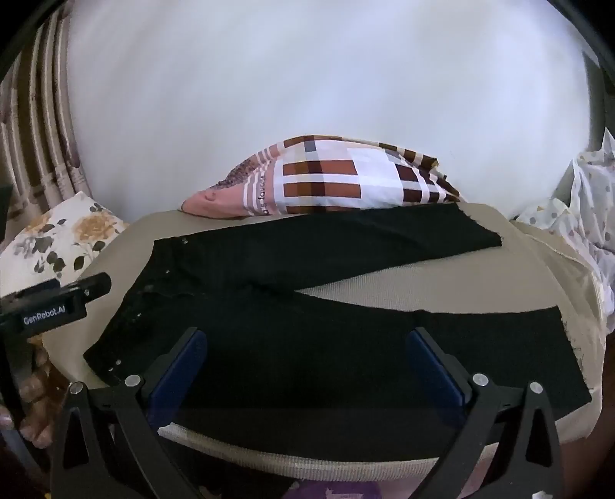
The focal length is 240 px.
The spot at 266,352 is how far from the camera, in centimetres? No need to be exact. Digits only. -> 26
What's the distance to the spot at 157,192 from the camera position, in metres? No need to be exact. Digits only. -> 0.78
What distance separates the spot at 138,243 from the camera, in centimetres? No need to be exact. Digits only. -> 56
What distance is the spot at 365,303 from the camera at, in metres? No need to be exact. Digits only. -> 0.32
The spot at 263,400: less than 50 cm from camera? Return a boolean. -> True
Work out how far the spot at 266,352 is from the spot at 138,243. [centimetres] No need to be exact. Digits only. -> 55
